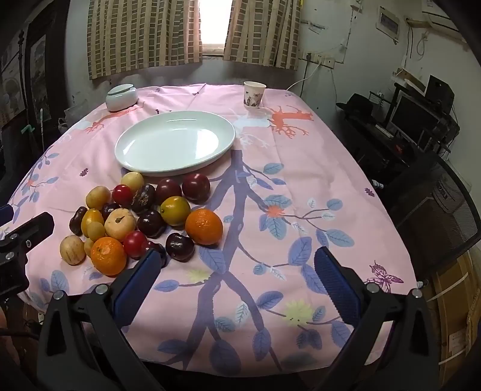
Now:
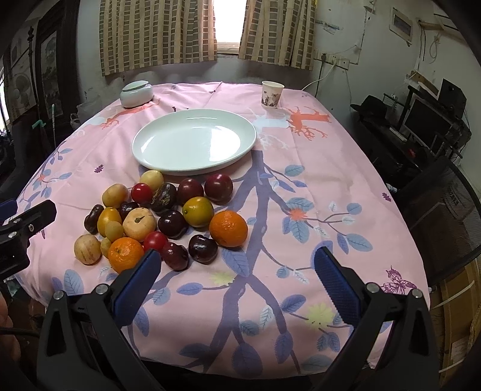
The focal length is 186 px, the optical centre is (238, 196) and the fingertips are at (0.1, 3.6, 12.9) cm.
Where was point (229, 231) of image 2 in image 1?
[203, 228]
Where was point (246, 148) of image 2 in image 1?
[224, 147]
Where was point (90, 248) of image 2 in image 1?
[74, 249]
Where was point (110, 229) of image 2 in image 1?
[92, 230]
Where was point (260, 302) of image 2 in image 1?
[235, 299]
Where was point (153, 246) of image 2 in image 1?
[132, 245]
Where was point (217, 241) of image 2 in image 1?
[193, 239]
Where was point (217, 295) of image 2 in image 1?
[192, 292]
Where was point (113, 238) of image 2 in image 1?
[95, 238]
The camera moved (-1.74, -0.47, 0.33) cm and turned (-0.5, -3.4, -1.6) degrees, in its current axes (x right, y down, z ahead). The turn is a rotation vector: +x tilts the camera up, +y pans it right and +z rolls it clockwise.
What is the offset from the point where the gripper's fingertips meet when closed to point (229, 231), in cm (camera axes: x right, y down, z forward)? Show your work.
Match in image 1: (203, 228)
Lens distortion: small
Without the rotation = (203, 228) rotated by (0.5, 3.4, 1.6) degrees = (214, 225)
Shift in x = 214 - 229 = -15 px
Pixels from centre = 214 - 238 = -24 px
Depth = (focal length * move right - pixels from centre * move ahead) / shift = (186 * (-1.74) - (-24) * 0.33) / (-15) = (-323.64 - (-7.92)) / (-15) = -315.72 / (-15) = 21.0 cm
Right of the camera = (x - centre x) * depth / focal length = (229 - 238) * 21.0 / 186 = -1.0 cm
Down from the camera = (y - centre y) * depth / focal length = (231 - 196) * 21.0 / 186 = 4.0 cm
From the fingertips = (right, down, depth) - fingertips = (-1.0, 4.0, 21.0) - (0.1, 3.6, 12.9) = (-1.1, 0.4, 8.1) cm
Between the fingers? no
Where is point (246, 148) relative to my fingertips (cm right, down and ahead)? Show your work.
Match in image 1: (224, 147)
Lens distortion: small
Without the rotation = (224, 147) rotated by (0.5, 3.4, 1.6) degrees = (236, 145)
Shift in x = 236 - 246 = -10 px
Pixels from centre = 236 - 238 = -2 px
Depth = (focal length * move right - pixels from centre * move ahead) / shift = (186 * (-1.74) - (-2) * 0.33) / (-10) = (-323.64 - (-0.66)) / (-10) = -322.98 / (-10) = 32.3 cm
Right of the camera: about 1.4 cm
Down from the camera: about -8.7 cm
From the fingertips = (right, down, depth) - fingertips = (1.4, -8.7, 32.3) - (0.1, 3.6, 12.9) = (1.3, -12.3, 19.4) cm
Between the fingers? no
